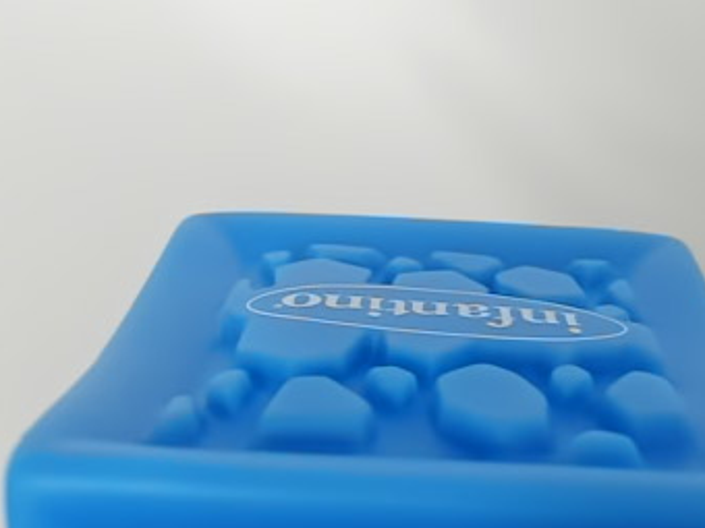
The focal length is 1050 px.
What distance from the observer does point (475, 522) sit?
70 mm

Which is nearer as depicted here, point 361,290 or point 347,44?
point 361,290

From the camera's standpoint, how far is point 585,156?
0.811 ft

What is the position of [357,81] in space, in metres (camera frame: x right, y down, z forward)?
(0.001, -0.043, 0.244)

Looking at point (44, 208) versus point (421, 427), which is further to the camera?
point (44, 208)

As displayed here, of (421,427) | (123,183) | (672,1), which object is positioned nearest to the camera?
(421,427)

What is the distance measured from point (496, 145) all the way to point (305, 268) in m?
0.15

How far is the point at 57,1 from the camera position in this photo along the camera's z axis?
0.793 ft

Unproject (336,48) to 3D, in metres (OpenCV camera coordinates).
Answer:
(-0.004, -0.050, 0.241)

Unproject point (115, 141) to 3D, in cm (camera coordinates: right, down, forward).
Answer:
(-5.6, -2.9, 25.2)

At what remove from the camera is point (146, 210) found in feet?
0.84

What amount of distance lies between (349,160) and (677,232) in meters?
0.08

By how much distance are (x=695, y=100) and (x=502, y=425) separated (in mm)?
186

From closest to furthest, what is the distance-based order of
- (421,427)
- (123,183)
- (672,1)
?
(421,427), (672,1), (123,183)

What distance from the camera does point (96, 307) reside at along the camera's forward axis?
0.27 meters

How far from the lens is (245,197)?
0.26 meters

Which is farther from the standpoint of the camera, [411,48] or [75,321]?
[75,321]

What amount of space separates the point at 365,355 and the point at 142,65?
17.5cm

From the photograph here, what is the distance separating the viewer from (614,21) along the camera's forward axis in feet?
0.77

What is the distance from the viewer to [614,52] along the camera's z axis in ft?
0.78

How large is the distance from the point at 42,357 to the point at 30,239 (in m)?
0.03

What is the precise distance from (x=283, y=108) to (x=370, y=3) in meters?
0.03

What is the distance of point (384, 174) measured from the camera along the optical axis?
0.824 feet
